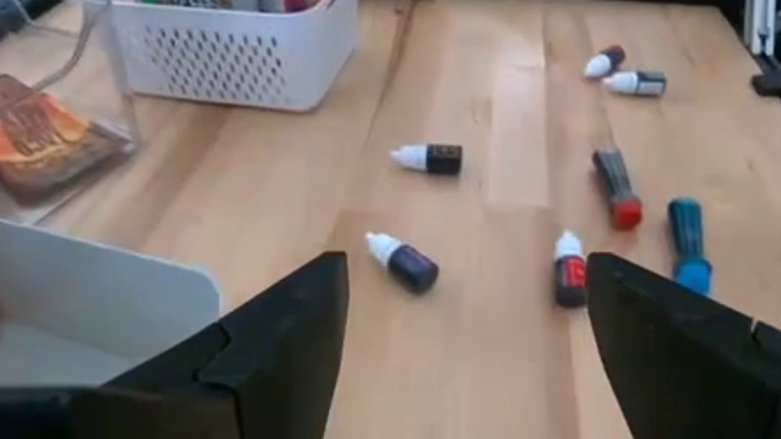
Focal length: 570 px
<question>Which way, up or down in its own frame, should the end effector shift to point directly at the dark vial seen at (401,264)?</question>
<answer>down</answer>
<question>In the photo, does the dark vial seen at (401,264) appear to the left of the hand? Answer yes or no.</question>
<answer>yes</answer>
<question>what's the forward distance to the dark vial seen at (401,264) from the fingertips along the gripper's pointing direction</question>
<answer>18.0cm</answer>
